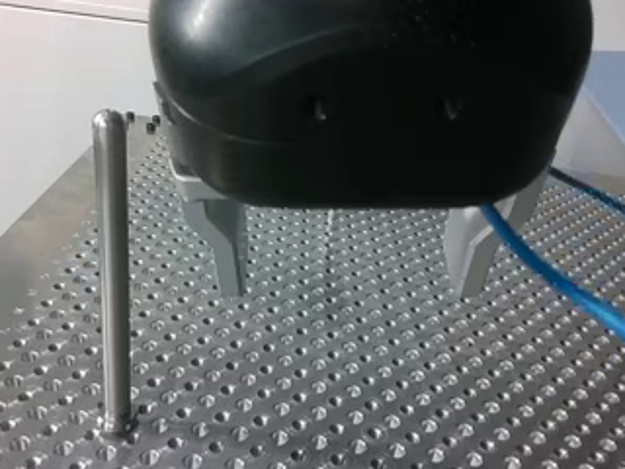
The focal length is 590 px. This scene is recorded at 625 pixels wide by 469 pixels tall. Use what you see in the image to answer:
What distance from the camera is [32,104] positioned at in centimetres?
115.5

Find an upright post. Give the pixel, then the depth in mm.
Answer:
(114,272), 247 mm

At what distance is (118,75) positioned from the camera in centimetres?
112.4

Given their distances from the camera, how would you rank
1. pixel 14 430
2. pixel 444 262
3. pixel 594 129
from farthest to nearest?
pixel 594 129, pixel 444 262, pixel 14 430

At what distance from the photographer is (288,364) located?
34.9cm

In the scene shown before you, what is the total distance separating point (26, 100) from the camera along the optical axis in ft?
3.777

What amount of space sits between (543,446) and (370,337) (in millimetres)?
118

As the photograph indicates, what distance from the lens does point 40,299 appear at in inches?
14.61

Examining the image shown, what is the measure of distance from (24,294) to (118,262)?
0.544 ft

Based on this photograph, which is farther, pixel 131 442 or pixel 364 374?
pixel 364 374

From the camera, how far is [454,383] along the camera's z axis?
0.353 metres

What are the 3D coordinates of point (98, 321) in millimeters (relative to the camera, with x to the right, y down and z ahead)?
(-131, 53, 361)

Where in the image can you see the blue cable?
(598, 313)

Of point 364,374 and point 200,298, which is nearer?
point 364,374

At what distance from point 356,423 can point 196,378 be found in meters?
0.092

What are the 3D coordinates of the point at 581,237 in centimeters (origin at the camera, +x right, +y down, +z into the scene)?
(25.4, 0.3, 56.7)

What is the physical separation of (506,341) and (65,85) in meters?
1.013

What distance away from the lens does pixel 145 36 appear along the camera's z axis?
3.576ft

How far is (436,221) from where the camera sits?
554 mm
